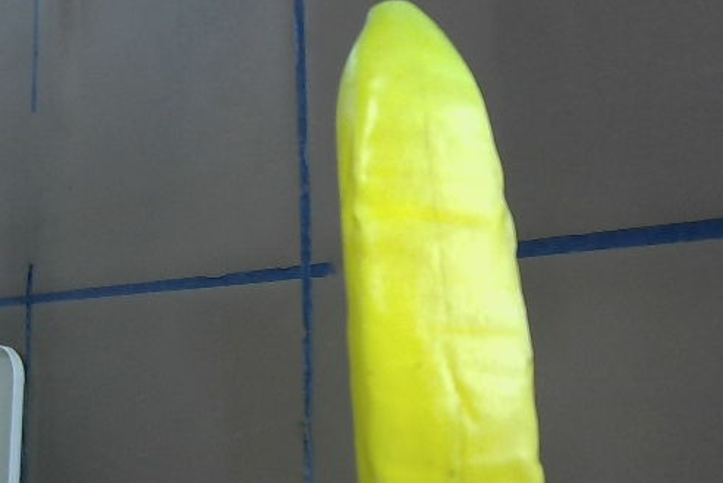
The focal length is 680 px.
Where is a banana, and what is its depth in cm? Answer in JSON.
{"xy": [446, 430], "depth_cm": 11.4}
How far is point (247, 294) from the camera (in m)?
0.531
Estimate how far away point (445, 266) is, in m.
0.120
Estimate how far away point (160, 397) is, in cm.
58.5
